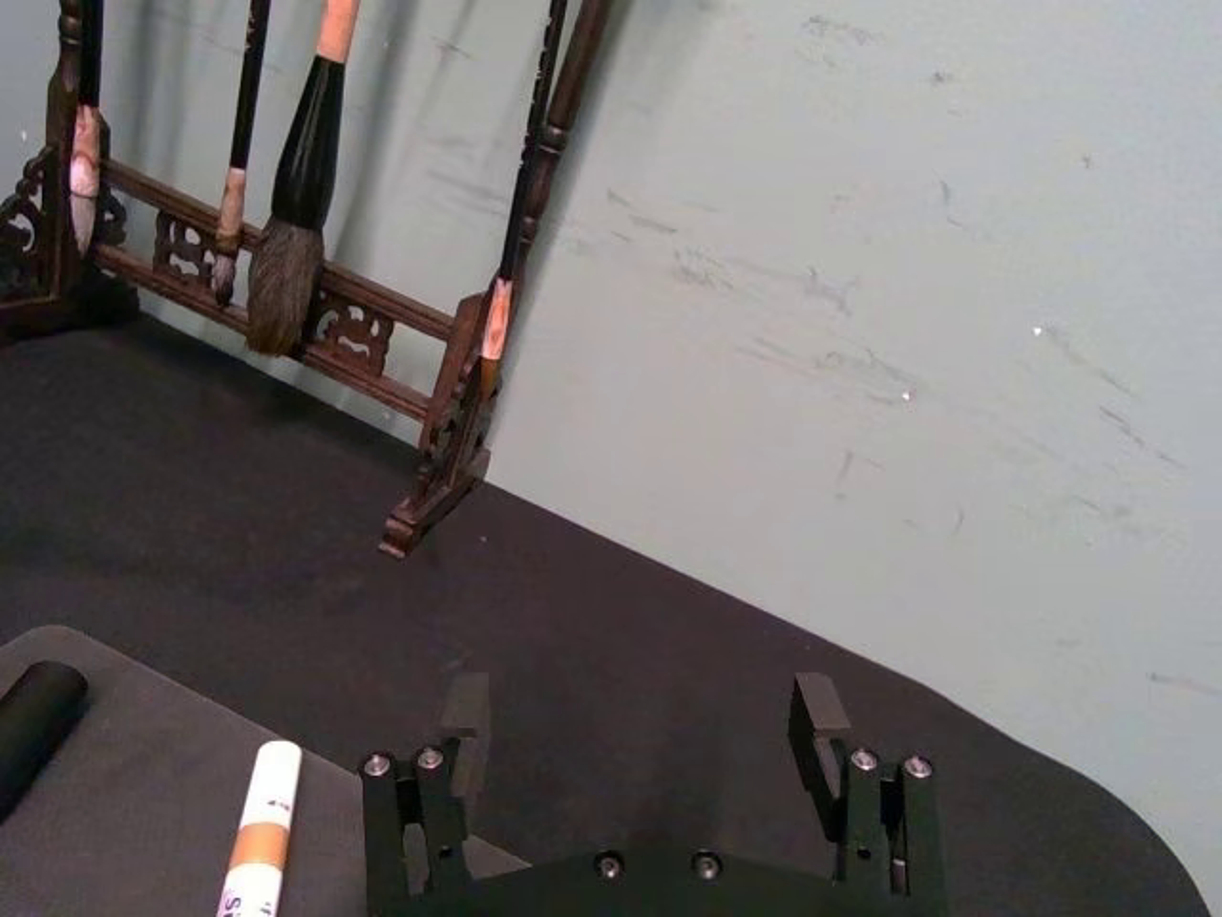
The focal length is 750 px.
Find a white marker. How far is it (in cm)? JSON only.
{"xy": [260, 845], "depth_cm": 21.6}
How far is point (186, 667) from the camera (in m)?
0.271
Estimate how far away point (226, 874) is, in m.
0.217
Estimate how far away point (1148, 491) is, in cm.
34.7
